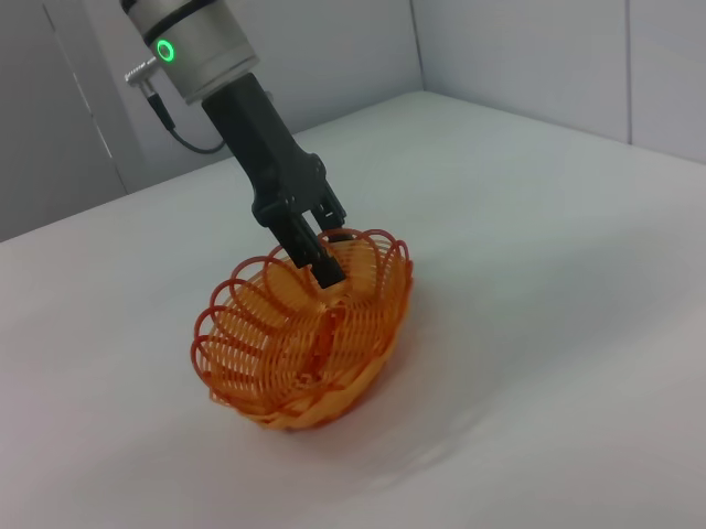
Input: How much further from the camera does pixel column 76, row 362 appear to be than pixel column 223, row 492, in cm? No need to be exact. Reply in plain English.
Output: by 15 centimeters
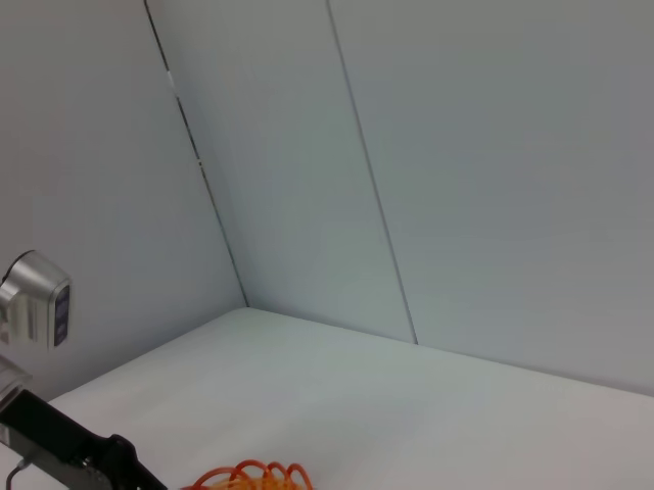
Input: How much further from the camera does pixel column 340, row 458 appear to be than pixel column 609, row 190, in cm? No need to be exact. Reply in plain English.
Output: by 7 centimeters
